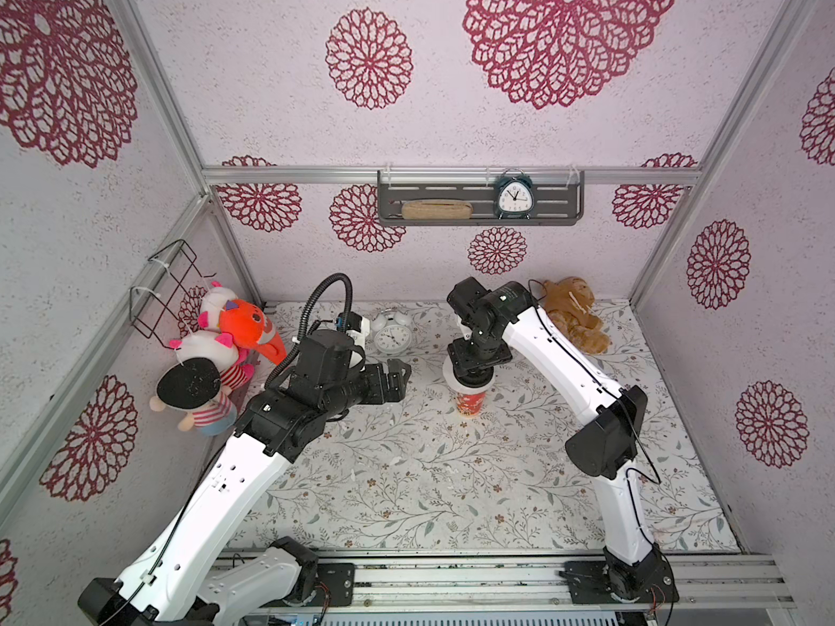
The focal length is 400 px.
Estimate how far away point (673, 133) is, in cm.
89.6
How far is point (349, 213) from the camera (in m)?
1.048
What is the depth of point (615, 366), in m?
1.090
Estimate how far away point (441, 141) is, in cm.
90.6
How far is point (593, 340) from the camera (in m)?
1.016
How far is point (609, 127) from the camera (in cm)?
88.4
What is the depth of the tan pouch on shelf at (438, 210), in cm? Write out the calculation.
Physical size ≈ 16.3 cm
Edge pixels: (402, 210), (473, 210)
Size in the image = 473 - 402 = 71 px
Depth = focal length · physical size / size in the image = 400 · 16.3 / 71 = 91.8 cm
